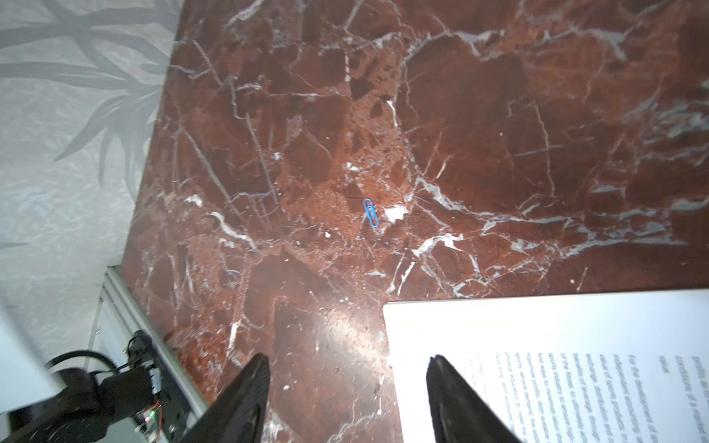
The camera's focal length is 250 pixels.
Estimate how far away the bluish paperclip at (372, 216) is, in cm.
23.4
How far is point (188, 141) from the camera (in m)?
0.432
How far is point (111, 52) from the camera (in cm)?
47.4
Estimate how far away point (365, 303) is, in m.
0.242
